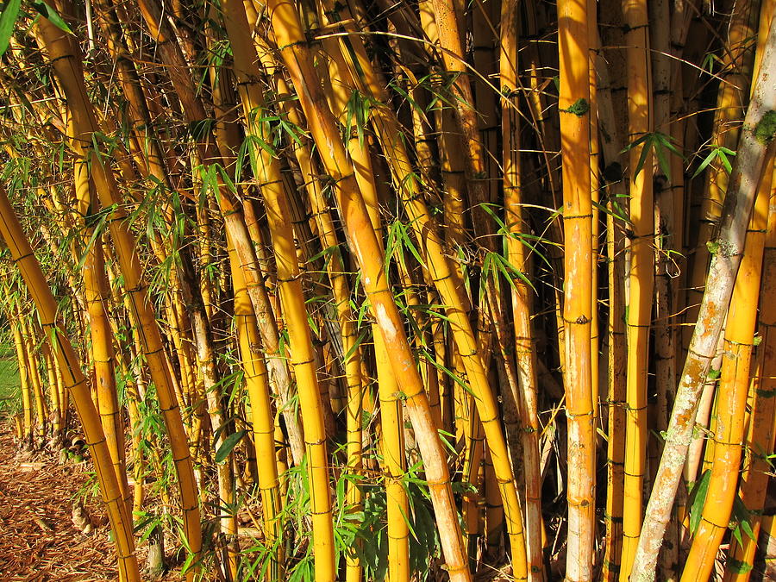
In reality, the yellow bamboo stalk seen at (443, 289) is six centimetres wide.
